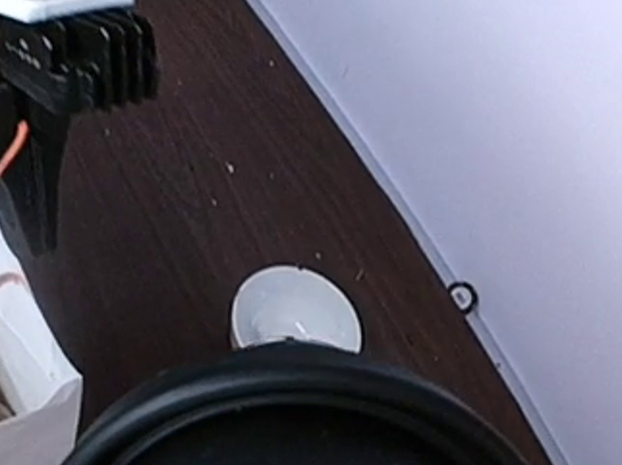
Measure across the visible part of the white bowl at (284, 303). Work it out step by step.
Physical size ≈ 10.8 cm
Opposite edges: (234, 306), (354, 310)
Apparent size = √((354 - 234)² + (310 - 306)²) = 120 px
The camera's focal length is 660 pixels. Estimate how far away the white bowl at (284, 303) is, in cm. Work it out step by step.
Distance = focal length × physical size / apparent size = 660 × 10.8 / 120 = 59.4 cm
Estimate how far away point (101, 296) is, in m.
0.580
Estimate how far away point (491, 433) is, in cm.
9.0
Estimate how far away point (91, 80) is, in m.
0.157
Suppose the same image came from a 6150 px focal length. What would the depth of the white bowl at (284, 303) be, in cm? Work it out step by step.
Distance = focal length × physical size / apparent size = 6150 × 10.8 / 120 = 553.5 cm
